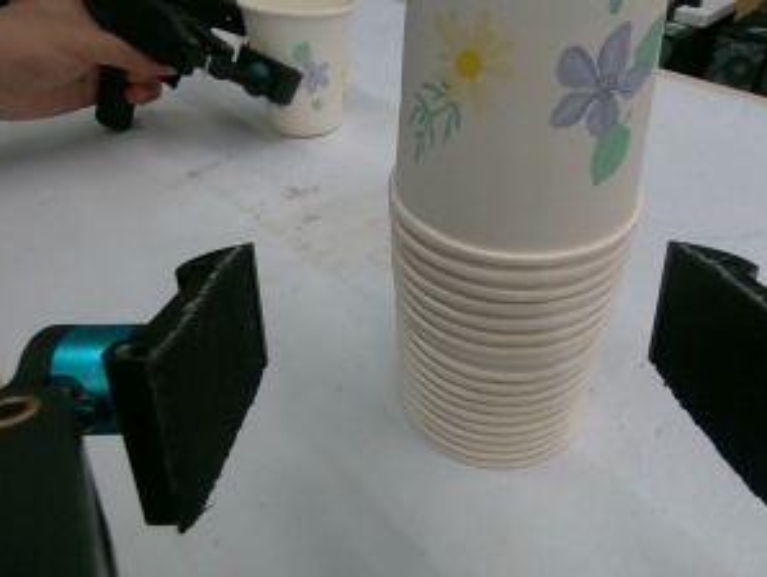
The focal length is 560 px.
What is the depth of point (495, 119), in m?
0.118
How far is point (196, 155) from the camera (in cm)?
37.0
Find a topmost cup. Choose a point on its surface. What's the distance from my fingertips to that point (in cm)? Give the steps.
Where the fingertips would meet: pixel (457, 350), depth ≈ 11.2 cm
Topmost cup: pixel (528, 75), depth ≈ 11.2 cm
Forward = object depth - fingertip depth = 11.2 - 11.2 = 0.0 cm
Right of the fingertips ≈ 1.4 cm
Down from the fingertips ≈ -5.5 cm
Distance = sqrt(forward^2 + right^2 + down^2) = sqrt(0.0^2 + 1.4^2 + (-5.5)^2) = 5.7 cm
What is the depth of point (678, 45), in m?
1.479
